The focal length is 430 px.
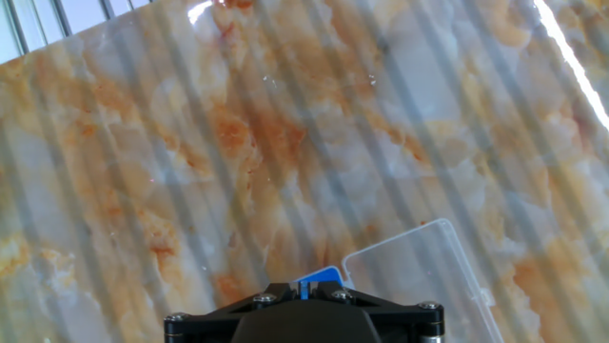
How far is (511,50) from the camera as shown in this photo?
13.80 inches

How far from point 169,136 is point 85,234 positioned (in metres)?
0.102

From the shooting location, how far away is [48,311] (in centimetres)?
33.7

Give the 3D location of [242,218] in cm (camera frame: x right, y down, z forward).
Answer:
(-5.2, 3.2, 34.1)

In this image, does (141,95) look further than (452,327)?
Yes

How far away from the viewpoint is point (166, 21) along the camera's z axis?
0.368 meters

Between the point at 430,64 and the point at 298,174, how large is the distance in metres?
0.141

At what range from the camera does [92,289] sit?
33.8 cm

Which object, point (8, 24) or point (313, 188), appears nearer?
point (313, 188)

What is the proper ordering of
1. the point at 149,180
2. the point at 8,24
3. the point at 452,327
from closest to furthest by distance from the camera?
the point at 452,327
the point at 149,180
the point at 8,24

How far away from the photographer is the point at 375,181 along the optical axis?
0.340 metres

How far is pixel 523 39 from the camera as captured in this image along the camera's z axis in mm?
351

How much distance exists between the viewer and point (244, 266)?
1.100 ft

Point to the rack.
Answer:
(319,277)

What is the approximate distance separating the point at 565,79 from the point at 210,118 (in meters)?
0.288

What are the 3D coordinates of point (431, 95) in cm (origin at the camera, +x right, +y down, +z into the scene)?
(10.0, -6.6, 34.8)

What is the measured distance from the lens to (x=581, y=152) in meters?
0.336

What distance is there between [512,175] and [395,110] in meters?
0.104
